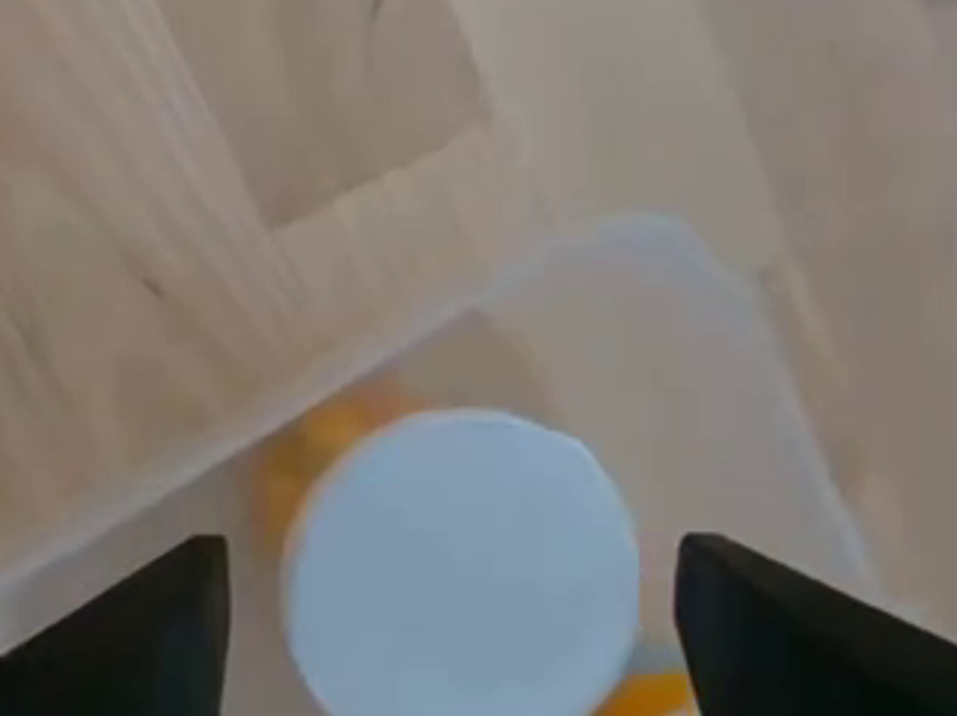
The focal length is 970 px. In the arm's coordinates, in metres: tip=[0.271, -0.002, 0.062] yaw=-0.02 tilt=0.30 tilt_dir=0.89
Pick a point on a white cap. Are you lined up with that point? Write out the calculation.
White cap: pixel (462, 545)
Spot straight below the gripper: (438, 555)
Gap right in the image ~ 0.003 m
Gap up in the image ~ 0.001 m
Image right, in the arm's axes = (cos(yaw), sin(yaw)) = (cos(-0.02), sin(-0.02)) = (1.000, -0.020)
Image up, in the arm's axes = (-sin(yaw), cos(yaw)) = (0.020, 1.000)
Move = gap right * image right + gap up * image up = 0.003 * (1.000, -0.020) + 0.001 * (0.020, 1.000) = (0.003, 0.001) m
New position = tip + move = (0.271, -0.002) + (0.003, 0.001) = (0.274, -0.001) m
Distance to move = sqrt(0.003**2 + 0.001**2) = 0.003 m
Lined up (within 0.02 m)? 0.003 < 0.02, so yes
